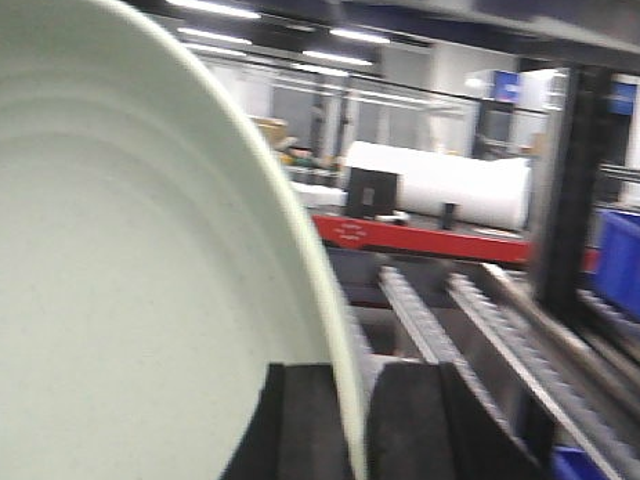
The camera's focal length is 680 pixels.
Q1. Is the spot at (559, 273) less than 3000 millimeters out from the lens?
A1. yes

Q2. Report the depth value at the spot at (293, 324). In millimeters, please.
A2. 130 millimeters

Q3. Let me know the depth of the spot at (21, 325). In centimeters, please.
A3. 17.2 centimeters

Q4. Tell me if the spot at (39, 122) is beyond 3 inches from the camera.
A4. yes

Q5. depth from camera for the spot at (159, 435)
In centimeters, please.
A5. 15.4 centimeters

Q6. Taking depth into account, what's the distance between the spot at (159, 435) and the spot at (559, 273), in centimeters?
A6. 106.2 centimeters

